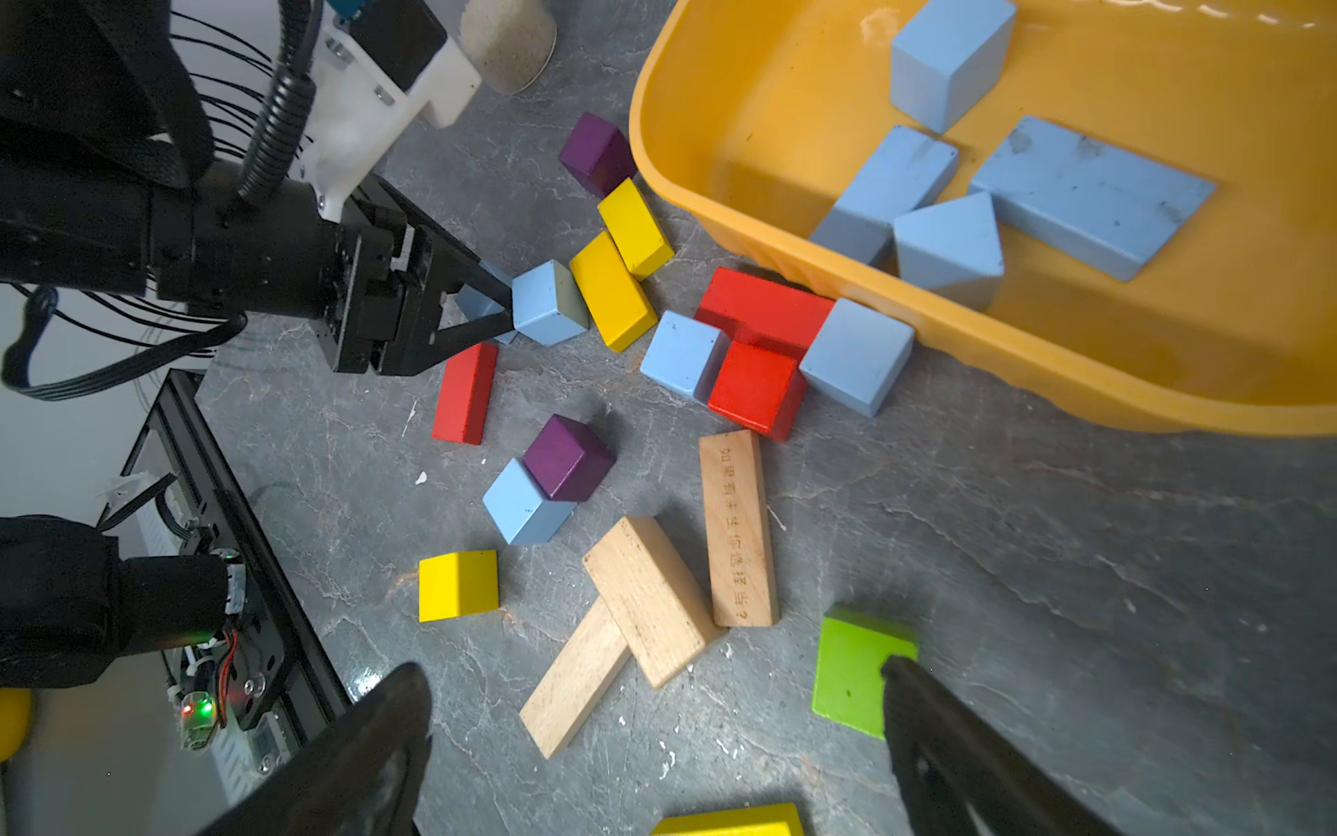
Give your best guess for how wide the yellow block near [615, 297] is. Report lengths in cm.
2.9
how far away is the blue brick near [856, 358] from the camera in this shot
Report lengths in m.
0.173
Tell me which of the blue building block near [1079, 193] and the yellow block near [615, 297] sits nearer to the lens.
blue building block
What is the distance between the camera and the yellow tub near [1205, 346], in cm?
15.0
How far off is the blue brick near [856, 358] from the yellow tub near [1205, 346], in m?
0.105
